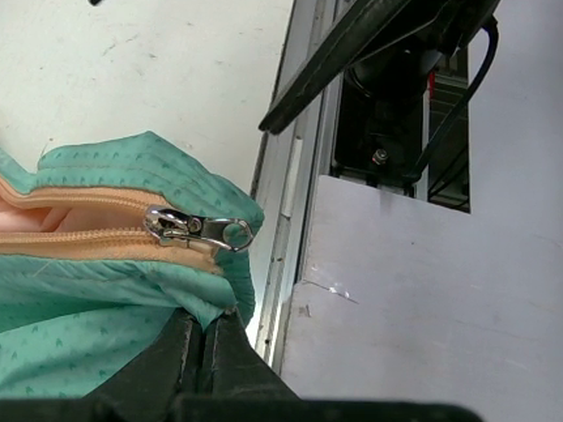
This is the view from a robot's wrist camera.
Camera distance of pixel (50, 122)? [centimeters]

About 38.0 centimeters.

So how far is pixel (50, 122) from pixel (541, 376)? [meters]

I get 0.396 meters.

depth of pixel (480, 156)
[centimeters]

About 45.1 centimeters.

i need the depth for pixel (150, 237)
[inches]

Somewhere near 5.1 inches.

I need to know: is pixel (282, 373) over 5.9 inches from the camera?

Yes.

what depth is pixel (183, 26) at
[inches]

Somewhere near 18.0 inches.

